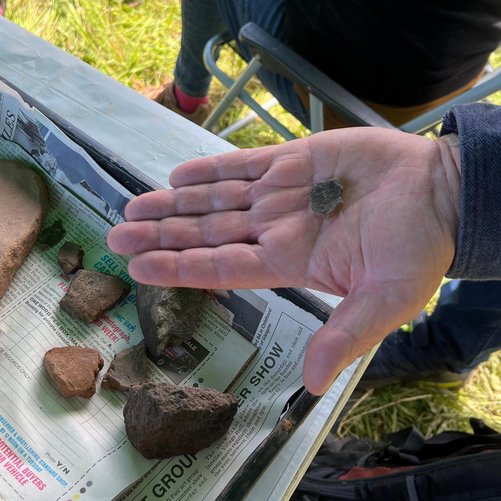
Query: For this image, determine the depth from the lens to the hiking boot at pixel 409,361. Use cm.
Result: 74.2 cm
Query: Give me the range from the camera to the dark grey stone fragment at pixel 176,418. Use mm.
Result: 433 mm
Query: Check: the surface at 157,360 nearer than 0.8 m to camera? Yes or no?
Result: Yes
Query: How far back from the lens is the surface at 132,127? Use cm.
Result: 63.9 cm
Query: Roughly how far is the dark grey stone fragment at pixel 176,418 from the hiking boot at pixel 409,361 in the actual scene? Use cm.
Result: 40.5 cm
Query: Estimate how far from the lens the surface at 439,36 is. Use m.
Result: 0.587 m
